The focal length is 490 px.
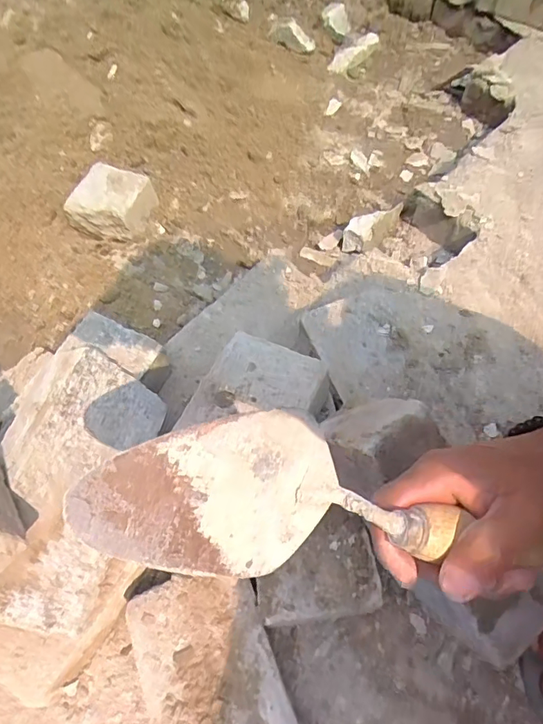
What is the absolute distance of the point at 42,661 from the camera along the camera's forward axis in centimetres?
39.7

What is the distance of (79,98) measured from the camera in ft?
2.903

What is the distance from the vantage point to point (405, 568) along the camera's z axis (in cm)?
25.5

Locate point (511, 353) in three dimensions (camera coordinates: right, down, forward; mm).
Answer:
(286, -10, 584)

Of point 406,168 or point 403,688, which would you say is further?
point 406,168

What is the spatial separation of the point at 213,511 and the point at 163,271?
0.567 m

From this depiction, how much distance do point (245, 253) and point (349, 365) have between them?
306 mm

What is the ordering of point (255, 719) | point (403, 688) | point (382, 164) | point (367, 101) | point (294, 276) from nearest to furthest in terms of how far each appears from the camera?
point (255, 719)
point (403, 688)
point (294, 276)
point (382, 164)
point (367, 101)

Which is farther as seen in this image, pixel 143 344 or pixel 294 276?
pixel 294 276

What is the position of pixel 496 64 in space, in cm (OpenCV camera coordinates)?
(40.5, -53.4, 87.8)

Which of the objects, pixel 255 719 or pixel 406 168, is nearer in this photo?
pixel 255 719

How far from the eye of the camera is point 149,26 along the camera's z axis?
987 millimetres

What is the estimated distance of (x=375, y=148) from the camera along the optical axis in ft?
2.825

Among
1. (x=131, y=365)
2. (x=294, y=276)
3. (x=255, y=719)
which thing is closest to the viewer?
(x=255, y=719)

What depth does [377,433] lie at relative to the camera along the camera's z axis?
354mm

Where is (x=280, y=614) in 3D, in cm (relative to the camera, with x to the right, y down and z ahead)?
(0.7, 21.4, 41.6)

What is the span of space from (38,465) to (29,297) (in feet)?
1.410

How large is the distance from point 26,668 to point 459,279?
0.615 metres

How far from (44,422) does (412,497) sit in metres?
0.279

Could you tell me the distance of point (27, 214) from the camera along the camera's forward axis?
2.528 ft

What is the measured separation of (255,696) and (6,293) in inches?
24.52

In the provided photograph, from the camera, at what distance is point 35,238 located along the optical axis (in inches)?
29.89

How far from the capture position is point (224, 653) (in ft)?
1.294
